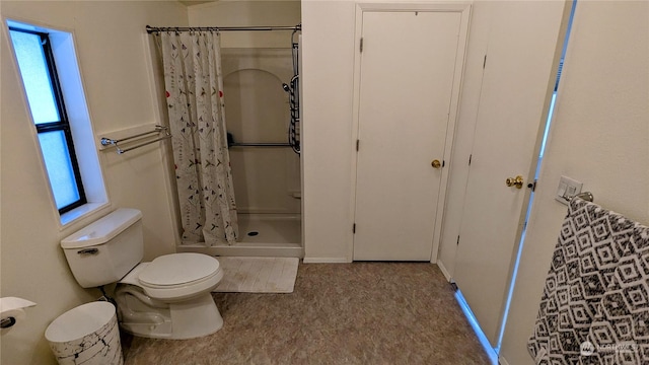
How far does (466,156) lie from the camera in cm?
216

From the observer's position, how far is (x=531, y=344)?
125 centimetres

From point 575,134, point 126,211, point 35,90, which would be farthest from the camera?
point 126,211

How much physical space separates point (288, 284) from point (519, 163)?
5.75 ft

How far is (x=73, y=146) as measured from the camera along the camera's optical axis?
1776 mm

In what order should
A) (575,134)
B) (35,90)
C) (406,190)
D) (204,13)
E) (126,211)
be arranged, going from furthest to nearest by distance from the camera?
(204,13) → (406,190) → (126,211) → (35,90) → (575,134)

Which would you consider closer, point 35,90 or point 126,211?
point 35,90

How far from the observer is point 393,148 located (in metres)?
2.43

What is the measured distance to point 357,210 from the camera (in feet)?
8.53

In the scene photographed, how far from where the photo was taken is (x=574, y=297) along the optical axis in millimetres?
1044

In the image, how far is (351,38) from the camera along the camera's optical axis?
2219 millimetres

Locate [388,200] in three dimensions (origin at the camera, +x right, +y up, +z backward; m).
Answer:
(0.52, -0.14, -2.56)

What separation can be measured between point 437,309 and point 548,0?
6.04 ft

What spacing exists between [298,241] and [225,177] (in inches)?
35.2

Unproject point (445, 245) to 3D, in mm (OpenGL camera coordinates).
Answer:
(975, -510, -2553)

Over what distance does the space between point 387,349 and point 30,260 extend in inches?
72.5

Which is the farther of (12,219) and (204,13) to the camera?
(204,13)

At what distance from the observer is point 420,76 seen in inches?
89.2

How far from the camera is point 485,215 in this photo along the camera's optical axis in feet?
6.16

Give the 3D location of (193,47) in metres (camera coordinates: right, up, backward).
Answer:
(-1.00, 1.03, -2.41)

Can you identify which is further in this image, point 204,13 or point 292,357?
point 204,13

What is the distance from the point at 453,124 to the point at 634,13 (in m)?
1.36

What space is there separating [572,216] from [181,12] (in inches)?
129
